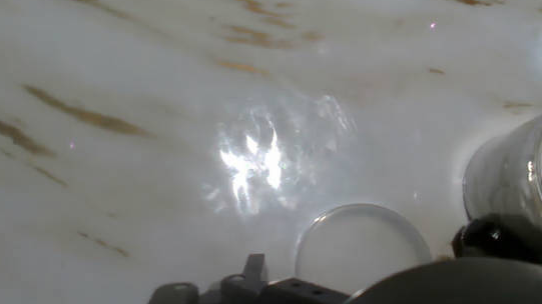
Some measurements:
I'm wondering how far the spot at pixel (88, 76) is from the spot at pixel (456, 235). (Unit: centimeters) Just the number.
21.0

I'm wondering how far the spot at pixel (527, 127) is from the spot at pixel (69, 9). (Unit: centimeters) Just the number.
23.9

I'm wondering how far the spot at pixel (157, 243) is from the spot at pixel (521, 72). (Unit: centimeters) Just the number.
21.4

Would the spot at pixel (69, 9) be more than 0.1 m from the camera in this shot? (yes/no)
yes

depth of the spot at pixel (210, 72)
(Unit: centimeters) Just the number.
24.6

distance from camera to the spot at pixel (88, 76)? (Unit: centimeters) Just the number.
24.7

